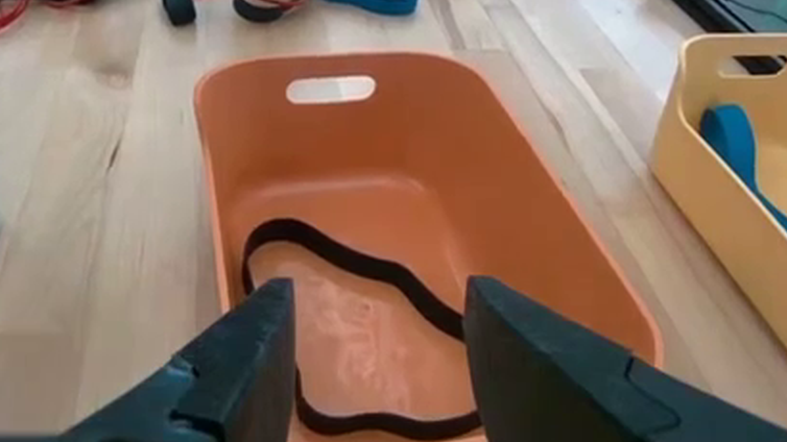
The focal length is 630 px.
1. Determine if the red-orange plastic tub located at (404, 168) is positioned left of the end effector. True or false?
False
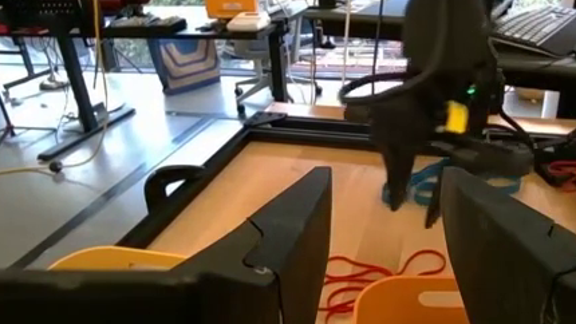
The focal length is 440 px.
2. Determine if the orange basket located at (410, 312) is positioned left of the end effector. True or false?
False
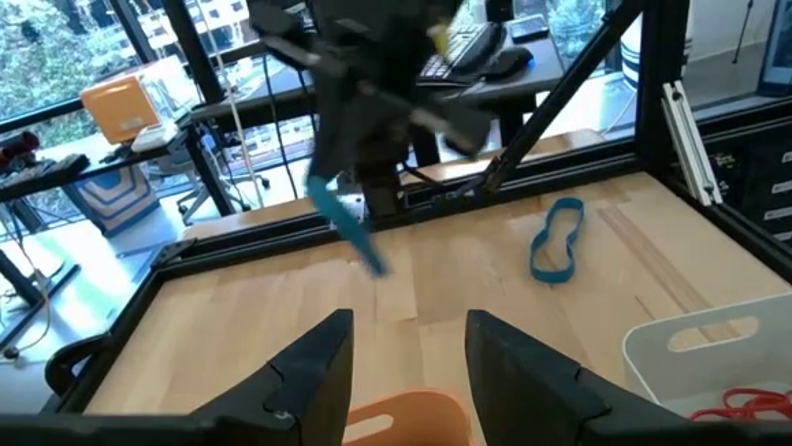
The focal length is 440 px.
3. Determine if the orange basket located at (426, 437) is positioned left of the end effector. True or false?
False
